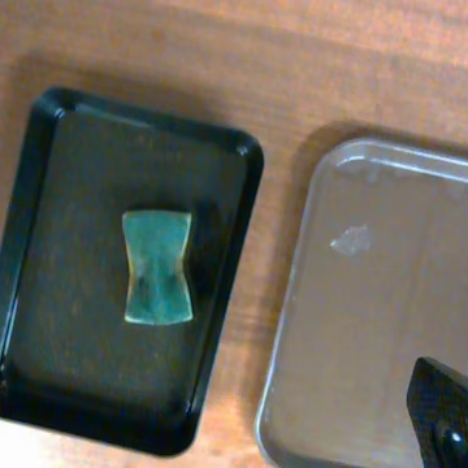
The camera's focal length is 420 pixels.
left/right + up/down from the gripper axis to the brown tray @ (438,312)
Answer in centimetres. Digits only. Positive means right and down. 20.9, 15.6
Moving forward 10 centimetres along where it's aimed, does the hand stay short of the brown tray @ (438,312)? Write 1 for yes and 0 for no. 1
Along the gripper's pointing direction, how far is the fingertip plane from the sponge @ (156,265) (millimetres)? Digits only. 226
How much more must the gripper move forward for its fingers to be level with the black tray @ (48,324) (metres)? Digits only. 0.229
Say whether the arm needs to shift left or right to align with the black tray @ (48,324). left
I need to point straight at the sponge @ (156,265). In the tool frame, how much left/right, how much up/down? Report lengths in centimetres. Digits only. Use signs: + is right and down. -3.9, 10.1
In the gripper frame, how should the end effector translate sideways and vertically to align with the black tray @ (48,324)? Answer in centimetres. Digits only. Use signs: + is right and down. -13.9, 16.3
